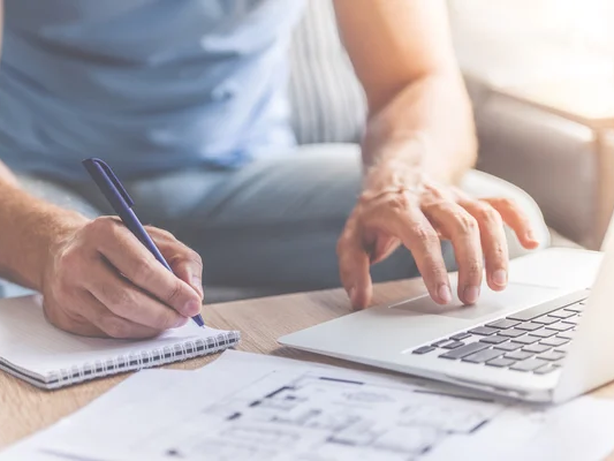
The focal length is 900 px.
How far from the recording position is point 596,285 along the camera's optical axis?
0.53m

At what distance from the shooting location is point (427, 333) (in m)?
0.68

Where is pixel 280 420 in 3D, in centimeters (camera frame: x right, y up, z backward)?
(-2, -11, -52)

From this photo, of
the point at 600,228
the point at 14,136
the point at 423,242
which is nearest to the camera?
the point at 423,242

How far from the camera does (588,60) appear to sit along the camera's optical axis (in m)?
2.04

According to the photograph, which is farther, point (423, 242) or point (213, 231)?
point (213, 231)

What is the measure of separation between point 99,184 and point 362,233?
0.31 metres

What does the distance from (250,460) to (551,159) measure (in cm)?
157

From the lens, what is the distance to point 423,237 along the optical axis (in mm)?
804

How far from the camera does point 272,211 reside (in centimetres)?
134

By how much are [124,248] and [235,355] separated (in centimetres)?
12

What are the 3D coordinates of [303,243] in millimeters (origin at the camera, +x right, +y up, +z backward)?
(-5, -20, -1369)

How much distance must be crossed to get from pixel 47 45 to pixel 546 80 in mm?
1160

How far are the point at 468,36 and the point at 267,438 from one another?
1.53 meters

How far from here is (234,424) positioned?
20.3 inches

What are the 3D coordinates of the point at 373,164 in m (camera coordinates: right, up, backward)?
(0.09, 0.09, -1.24)

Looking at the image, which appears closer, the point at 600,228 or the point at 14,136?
the point at 14,136

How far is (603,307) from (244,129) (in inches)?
35.1

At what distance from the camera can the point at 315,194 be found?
4.49 ft

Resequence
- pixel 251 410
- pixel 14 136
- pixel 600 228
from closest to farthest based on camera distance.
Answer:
pixel 251 410 < pixel 14 136 < pixel 600 228

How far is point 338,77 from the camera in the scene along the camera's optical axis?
4.90 ft

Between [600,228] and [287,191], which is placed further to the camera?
[600,228]

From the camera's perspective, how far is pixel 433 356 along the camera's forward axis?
2.00 ft
